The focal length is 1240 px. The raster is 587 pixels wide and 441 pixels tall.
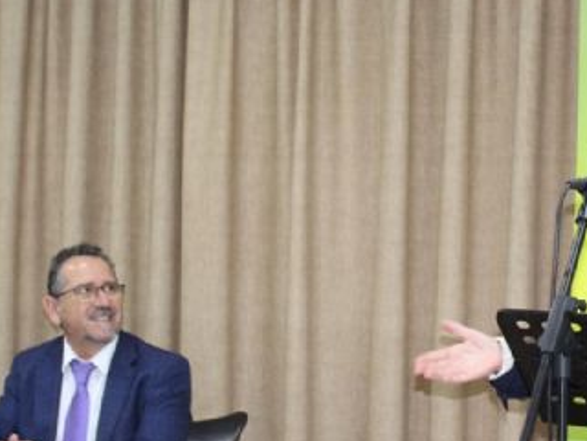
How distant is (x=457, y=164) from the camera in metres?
4.35

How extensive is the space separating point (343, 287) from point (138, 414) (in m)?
1.11

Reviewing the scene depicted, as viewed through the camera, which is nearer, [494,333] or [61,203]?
[494,333]

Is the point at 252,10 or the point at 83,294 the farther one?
the point at 252,10

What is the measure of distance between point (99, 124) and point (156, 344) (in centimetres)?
94

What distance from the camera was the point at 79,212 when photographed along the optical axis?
198 inches

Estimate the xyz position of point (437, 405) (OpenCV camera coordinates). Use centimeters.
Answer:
(50, 65, 432)

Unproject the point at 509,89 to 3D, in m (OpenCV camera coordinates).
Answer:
(0.76, -0.46, 4.36)

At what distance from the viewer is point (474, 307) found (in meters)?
4.37

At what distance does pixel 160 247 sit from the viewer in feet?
15.8

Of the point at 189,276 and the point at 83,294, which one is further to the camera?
the point at 189,276

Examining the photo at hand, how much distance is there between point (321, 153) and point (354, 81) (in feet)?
0.95

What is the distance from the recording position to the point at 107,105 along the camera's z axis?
508cm

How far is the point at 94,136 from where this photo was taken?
5.10m

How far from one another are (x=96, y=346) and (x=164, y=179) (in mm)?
1138

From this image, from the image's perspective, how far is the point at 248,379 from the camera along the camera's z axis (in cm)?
471

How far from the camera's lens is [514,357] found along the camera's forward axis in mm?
2271

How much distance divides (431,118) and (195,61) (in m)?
0.95

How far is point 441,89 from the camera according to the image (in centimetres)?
450

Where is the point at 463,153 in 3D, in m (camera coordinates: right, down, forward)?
(0.60, -0.24, 4.35)

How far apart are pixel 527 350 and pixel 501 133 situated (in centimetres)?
222
